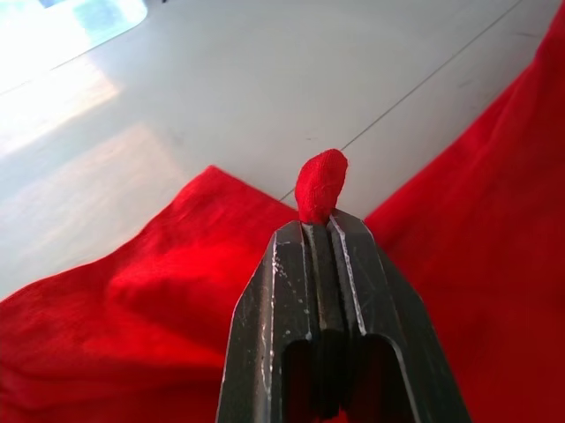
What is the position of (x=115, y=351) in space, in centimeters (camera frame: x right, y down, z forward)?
(-5.1, 4.3, 10.5)

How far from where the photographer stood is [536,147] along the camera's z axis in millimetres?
142

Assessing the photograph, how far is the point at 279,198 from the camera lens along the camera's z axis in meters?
0.162

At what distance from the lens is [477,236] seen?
12.1 cm

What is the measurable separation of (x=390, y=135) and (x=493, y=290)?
0.094m

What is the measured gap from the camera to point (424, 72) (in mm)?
202

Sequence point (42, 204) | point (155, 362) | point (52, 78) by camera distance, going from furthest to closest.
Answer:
point (52, 78)
point (42, 204)
point (155, 362)

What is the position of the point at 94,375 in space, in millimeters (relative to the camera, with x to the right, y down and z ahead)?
(-58, 51, 105)

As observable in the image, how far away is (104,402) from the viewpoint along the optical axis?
0.104 metres

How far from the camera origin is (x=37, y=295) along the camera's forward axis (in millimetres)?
125

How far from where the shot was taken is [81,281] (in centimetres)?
12.6

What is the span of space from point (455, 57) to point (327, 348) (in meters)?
0.210

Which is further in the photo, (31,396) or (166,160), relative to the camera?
(166,160)

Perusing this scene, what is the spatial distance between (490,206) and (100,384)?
0.472 feet

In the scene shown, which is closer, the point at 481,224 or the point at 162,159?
the point at 481,224

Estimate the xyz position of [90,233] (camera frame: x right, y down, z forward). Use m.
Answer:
(-0.092, 0.011, 0.165)

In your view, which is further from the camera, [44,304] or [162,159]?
[162,159]

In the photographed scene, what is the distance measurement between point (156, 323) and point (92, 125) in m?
0.163

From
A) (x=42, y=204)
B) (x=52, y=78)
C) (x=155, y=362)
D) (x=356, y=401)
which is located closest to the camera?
(x=356, y=401)

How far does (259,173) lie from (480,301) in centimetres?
11.0

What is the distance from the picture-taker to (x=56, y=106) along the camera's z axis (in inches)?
9.27

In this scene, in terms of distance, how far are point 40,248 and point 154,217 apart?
2.50 inches

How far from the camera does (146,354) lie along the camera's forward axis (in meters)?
0.104
